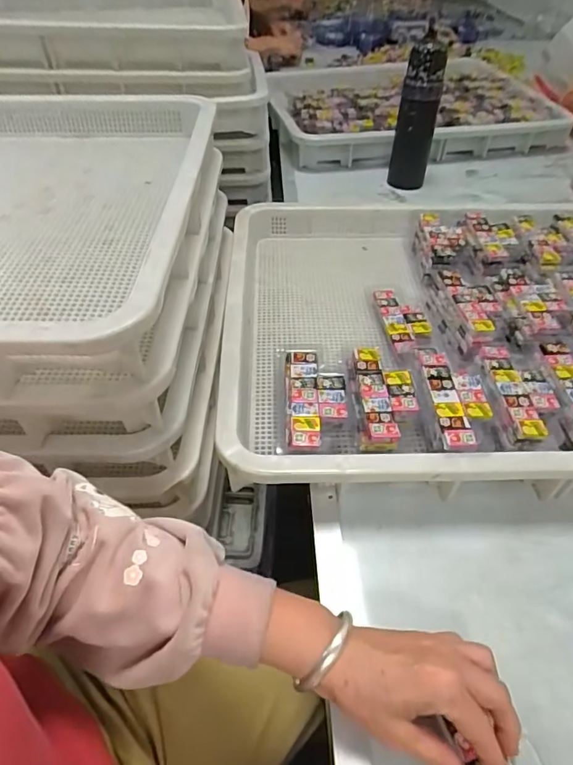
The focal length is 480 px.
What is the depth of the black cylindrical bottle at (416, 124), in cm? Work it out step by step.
Endpoints: (431, 41), (404, 190)
Real size ≈ 27.7 cm
Apparent size = √((431 − 404)² + (190 − 41)²) = 151 px
Depth = focal length × real size / apparent size = 480 × 27.7 / 151 = 88.1 cm
